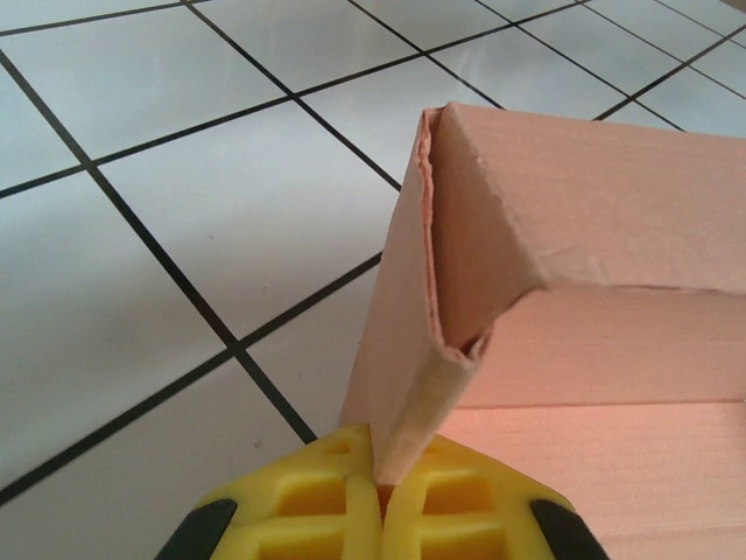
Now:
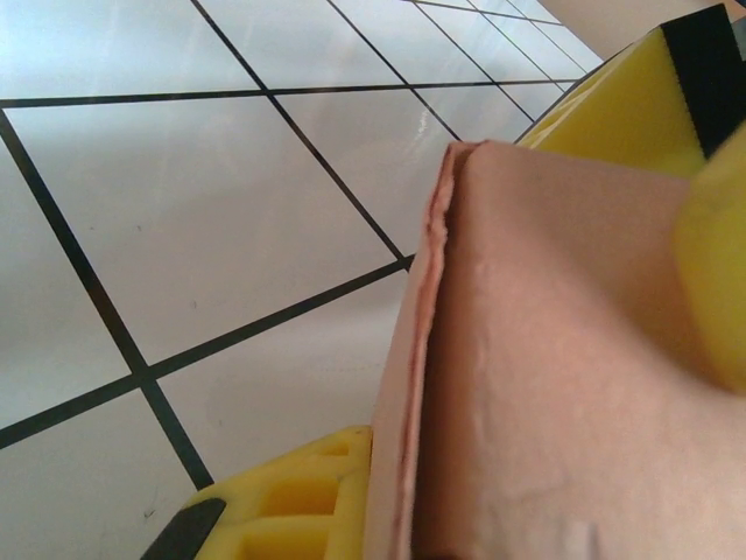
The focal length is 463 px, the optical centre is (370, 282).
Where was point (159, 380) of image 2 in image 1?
[247, 349]
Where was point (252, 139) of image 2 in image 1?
[288, 142]
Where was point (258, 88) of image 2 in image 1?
[284, 94]
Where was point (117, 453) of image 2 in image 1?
[227, 404]
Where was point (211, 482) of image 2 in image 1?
[298, 418]
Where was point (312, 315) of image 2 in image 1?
[360, 281]
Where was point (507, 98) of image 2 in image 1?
[530, 35]
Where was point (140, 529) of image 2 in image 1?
[253, 454]
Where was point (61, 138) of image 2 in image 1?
[142, 179]
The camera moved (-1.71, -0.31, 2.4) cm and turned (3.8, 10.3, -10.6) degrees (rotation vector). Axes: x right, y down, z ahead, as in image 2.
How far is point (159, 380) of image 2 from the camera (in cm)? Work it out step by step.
In image 1: (247, 349)
Lens distortion: small
With the camera's turn undone = (247, 349) rotated by (-3.8, -10.3, 10.6) degrees = (136, 353)
Parallax in y = 353 - 380 = -27 px
Pixels from centre = 353 - 282 = 71 px
Depth = (focal length · move down - pixels from centre · move ahead) / parallax = (463 · (-0.31) - 71 · 2.4) / (-27) = (-143.53 - 170.4) / (-27) = -313.93 / (-27) = 11.6 cm
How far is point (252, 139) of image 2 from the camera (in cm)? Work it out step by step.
In image 1: (288, 142)
Lens distortion: small
With the camera's turn undone = (288, 142) rotated by (-3.8, -10.3, 10.6) degrees = (227, 149)
Parallax in x = 227 - 252 = -25 px
Pixels from centre = 227 - 370 = -143 px
Depth = (focal length · move right - pixels from centre · move ahead) / parallax = (463 · (-1.71) - (-143) · 2.4) / (-25) = (-791.73 - (-343.2)) / (-25) = -448.53 / (-25) = 17.9 cm
